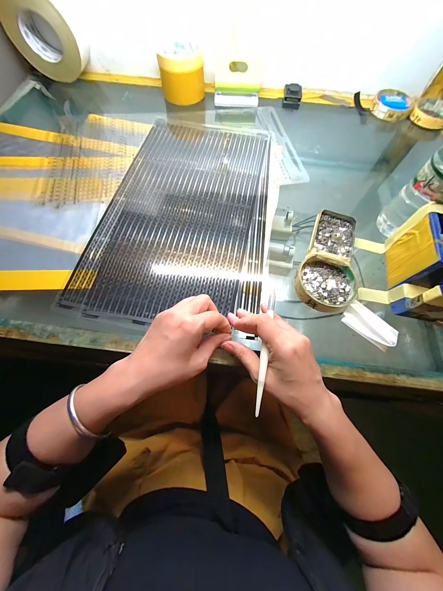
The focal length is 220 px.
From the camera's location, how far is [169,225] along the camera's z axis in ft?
1.164

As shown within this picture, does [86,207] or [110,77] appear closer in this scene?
[86,207]

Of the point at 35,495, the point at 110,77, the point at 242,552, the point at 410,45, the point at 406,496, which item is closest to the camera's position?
the point at 35,495

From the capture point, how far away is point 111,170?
0.404m

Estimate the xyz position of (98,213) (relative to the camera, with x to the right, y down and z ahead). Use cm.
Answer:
(-20.3, -13.6, 36.4)

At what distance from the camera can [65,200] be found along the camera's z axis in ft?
1.222

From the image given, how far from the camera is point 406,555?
0.225m

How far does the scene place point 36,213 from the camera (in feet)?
1.189

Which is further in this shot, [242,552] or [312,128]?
[312,128]

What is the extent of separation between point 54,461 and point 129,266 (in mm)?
231

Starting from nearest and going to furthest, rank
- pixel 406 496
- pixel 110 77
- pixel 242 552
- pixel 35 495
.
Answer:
pixel 35 495
pixel 406 496
pixel 242 552
pixel 110 77

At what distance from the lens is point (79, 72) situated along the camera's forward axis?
0.504 meters

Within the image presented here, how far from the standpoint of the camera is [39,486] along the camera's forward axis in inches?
8.35

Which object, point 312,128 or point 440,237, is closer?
point 440,237

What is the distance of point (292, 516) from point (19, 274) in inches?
26.12

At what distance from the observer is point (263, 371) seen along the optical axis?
0.241 m

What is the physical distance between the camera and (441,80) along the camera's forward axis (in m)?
0.511

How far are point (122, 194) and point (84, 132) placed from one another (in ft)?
0.740

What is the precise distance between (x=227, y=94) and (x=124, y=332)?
0.554 meters

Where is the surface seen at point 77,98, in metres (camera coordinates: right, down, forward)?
(-0.391, -0.534, 0.600)

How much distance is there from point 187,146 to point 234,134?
0.102 meters

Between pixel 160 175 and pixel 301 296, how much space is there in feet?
1.062

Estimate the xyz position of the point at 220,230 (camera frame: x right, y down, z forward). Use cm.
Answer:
(-0.1, -10.4, 35.4)
